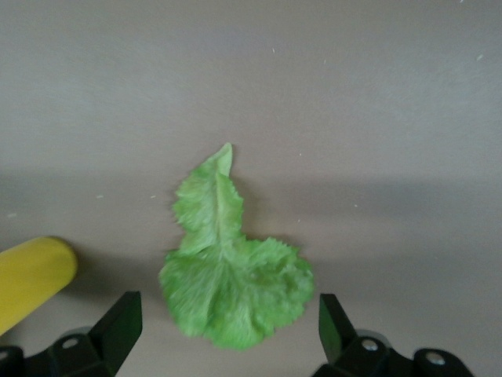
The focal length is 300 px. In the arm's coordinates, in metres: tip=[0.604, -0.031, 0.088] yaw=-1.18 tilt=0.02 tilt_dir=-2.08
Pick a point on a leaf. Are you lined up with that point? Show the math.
Leaf: at (232, 288)
Going straight down, the gripper lands at: (237, 256)
Gap right in the picture ≈ -0.004 m
Gap up in the picture ≈ -0.032 m
Picture right, in the arm's axes = (cos(yaw), sin(yaw)) = (cos(-1.18), sin(-1.18)) = (0.381, -0.925)
Picture up, in the arm's axes = (-sin(yaw), cos(yaw)) = (0.925, 0.381)
Move = gap right * picture right + gap up * picture up = -0.004 * (0.381, -0.925) + (-0.032) * (0.925, 0.381) = (-0.031, -0.008) m
New position = tip + move = (0.604, -0.031) + (-0.031, -0.008) = (0.573, -0.039) m
Length of the move = sqrt((-0.031)^2 + (-0.008)^2) = 0.032 m
Lined up (within 0.02 m)? 0.032 >= 0.02, so no
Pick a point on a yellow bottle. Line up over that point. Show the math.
Yellow bottle: at (39, 266)
Going straight down, the gripper lands at: (237, 256)
Gap right in the picture ≈ -0.139 m
Gap up in the picture ≈ 0.000 m
Picture right, in the arm's axes = (cos(yaw), sin(yaw)) = (cos(-1.18), sin(-1.18)) = (0.381, -0.925)
Picture up, in the arm's axes = (-sin(yaw), cos(yaw)) = (0.925, 0.381)
Move = gap right * picture right + gap up * picture up = -0.139 * (0.381, -0.925) + 0.000 * (0.925, 0.381) = (-0.053, 0.129) m
New position = tip + move = (0.604, -0.031) + (-0.053, 0.129) = (0.551, 0.098) m
Length of the move = sqrt((-0.053)^2 + 0.129^2) = 0.139 m
Lined up before the move (within 0.02 m)? 0.139 >= 0.02, so no
